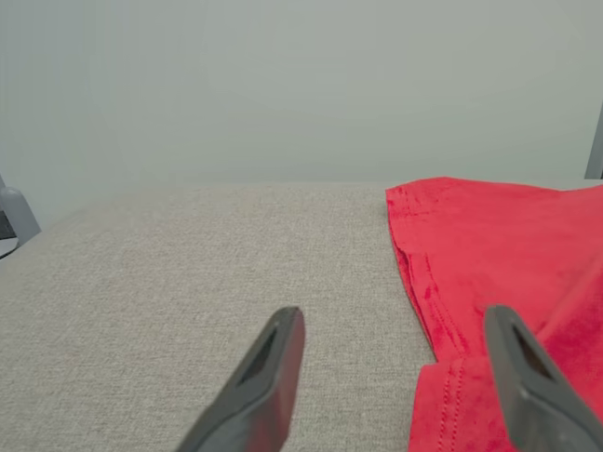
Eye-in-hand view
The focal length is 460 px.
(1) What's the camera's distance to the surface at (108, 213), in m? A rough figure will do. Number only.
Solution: 0.46
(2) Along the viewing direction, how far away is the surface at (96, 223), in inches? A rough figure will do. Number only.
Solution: 17
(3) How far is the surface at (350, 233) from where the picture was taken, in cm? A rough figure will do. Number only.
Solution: 34
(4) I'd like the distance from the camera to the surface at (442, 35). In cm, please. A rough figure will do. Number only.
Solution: 63
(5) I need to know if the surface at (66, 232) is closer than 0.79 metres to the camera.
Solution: Yes
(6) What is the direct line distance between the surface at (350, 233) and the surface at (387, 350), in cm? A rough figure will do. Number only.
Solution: 13
